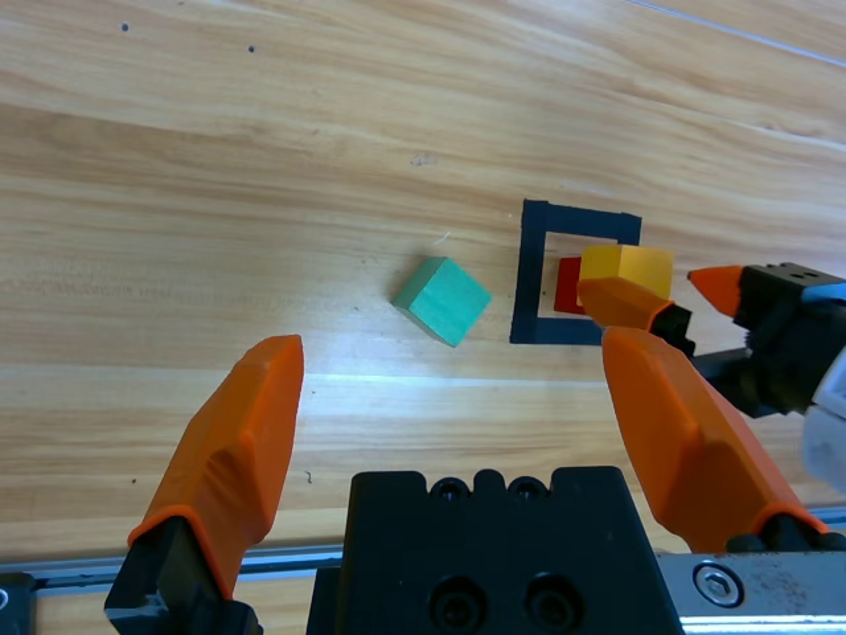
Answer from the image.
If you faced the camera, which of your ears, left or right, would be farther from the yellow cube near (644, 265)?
right
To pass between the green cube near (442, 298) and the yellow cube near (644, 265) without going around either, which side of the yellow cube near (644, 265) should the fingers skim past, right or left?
left
